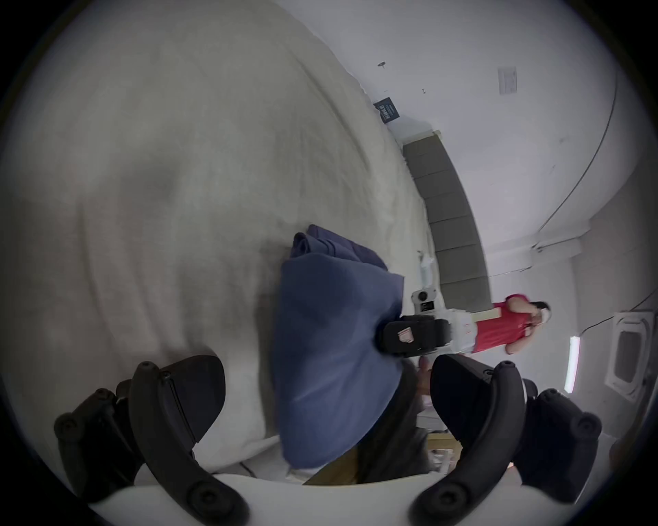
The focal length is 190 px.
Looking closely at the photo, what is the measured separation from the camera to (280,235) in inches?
4.90

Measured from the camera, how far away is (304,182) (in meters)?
0.151

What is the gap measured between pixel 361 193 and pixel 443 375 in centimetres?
26.0

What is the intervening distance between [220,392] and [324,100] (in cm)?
32.8

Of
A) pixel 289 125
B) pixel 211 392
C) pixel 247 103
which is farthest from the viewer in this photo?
pixel 289 125

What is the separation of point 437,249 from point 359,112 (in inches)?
27.99

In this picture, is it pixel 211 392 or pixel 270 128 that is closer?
pixel 211 392

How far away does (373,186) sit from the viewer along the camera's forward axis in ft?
1.122

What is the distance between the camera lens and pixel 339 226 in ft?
0.644

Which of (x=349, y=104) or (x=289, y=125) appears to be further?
(x=349, y=104)

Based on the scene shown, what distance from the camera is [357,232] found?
23.9 cm

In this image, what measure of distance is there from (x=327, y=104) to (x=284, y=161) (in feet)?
0.594

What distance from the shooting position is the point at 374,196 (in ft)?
1.105

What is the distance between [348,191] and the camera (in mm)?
231

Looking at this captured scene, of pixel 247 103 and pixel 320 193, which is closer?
pixel 247 103

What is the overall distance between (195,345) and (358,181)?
28.5 cm

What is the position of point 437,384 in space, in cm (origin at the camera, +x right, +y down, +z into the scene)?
(5.1, 5.8, 7.2)

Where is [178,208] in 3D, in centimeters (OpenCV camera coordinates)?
(-6.8, -2.5, 6.9)

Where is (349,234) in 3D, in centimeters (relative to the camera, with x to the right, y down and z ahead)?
(2.2, -3.3, 21.5)

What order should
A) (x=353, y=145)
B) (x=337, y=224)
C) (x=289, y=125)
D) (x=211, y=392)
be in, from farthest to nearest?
(x=353, y=145) > (x=337, y=224) > (x=289, y=125) > (x=211, y=392)

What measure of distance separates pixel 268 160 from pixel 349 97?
416 mm

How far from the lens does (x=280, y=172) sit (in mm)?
126

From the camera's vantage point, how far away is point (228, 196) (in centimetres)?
9.2
